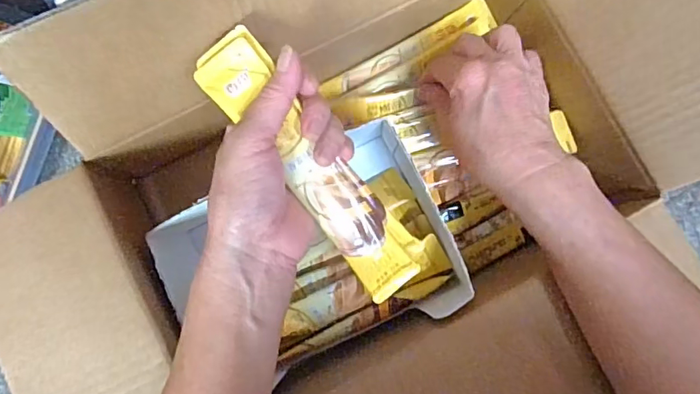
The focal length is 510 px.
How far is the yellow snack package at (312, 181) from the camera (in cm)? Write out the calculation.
Edges: (213, 45), (408, 283)
Physical span ~ 18.5 cm
Apparent span = sqrt((408 - 213)**2 + (283 - 45)**2) = 308 px
Depth = focal length * physical span / apparent span = 510 * 18.5 / 308 = 30.6 cm
